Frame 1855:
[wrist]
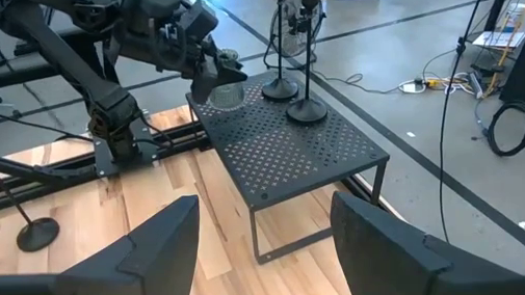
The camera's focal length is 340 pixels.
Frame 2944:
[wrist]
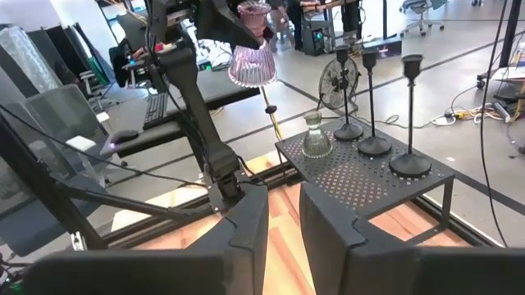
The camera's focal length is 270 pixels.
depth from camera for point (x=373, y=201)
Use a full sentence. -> Point (x=373, y=201) has a depth from the camera of 0.45 m.
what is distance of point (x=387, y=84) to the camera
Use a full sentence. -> From the viewpoint of this photo, point (x=387, y=84) is 3.21 m away.
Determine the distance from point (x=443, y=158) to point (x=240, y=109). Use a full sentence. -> The vector from point (x=443, y=158) to point (x=240, y=109) has a length of 2.43 m.
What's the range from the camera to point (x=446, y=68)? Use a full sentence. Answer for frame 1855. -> The camera is separated from point (x=446, y=68) by 2.69 m.
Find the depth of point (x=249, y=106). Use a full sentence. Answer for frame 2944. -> Looking through the camera, point (x=249, y=106) is about 3.66 m away.
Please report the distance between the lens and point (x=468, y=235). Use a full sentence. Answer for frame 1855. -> The z-distance from the camera to point (x=468, y=235) is 1.53 m.
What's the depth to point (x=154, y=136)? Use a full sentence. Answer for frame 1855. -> As far as I can tell, point (x=154, y=136) is 0.74 m from the camera.
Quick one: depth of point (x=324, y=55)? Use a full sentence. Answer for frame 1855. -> Point (x=324, y=55) lies at roughly 3.01 m from the camera.
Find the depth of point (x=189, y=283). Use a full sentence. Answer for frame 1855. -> Point (x=189, y=283) appears at a camera distance of 0.09 m.
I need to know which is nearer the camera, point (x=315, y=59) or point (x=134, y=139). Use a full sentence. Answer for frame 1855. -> The nearer to the camera, of point (x=315, y=59) and point (x=134, y=139), is point (x=134, y=139).
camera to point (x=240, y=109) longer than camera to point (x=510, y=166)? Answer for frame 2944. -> yes
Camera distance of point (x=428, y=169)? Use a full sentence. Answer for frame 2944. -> The distance from the camera to point (x=428, y=169) is 0.47 m.
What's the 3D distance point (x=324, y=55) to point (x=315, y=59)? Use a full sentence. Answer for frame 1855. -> Point (x=324, y=55) and point (x=315, y=59) sit about 0.11 m from each other.
